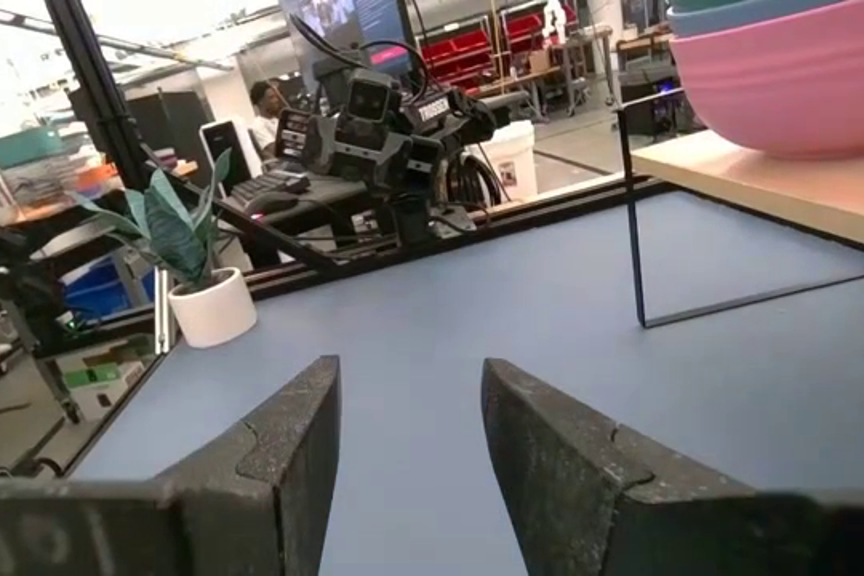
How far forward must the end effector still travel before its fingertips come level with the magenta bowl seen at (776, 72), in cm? 16.5 cm.
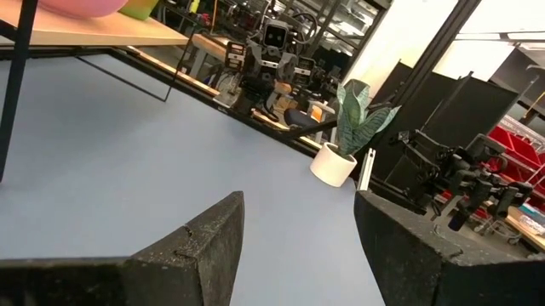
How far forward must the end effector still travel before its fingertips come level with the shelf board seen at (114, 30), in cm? 25.8 cm.
